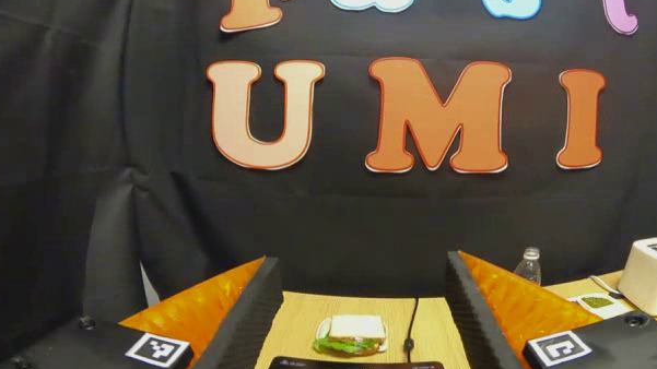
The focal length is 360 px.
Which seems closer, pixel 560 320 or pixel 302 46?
pixel 560 320

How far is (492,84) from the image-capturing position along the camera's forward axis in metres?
0.75

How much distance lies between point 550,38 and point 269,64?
0.75m

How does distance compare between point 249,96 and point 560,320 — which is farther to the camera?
point 249,96

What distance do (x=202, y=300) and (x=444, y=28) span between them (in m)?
0.86

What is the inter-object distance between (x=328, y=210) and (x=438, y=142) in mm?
335

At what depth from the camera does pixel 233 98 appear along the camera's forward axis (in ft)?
2.81

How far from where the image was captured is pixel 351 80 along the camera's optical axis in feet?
2.64

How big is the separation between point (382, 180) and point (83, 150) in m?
0.77

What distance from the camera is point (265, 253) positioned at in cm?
94.9

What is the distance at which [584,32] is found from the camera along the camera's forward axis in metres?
0.68

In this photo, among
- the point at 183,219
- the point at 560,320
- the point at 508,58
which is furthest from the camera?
the point at 183,219

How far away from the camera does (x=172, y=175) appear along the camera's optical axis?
93.1cm

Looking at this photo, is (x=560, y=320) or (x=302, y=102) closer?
(x=560, y=320)

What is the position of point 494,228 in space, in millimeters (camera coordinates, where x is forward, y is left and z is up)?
(837, -423, -150)

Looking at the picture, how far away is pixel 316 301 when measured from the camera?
0.88 metres

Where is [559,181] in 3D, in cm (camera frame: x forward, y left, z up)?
(78.4, -60.1, -2.6)

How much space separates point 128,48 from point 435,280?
1.14 metres

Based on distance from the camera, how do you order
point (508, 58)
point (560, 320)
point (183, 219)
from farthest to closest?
point (183, 219) → point (508, 58) → point (560, 320)

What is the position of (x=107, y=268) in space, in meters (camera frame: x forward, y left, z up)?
(0.793, 0.590, -0.296)

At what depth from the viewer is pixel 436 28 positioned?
748 millimetres

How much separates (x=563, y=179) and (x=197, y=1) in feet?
3.81

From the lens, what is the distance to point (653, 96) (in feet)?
2.25
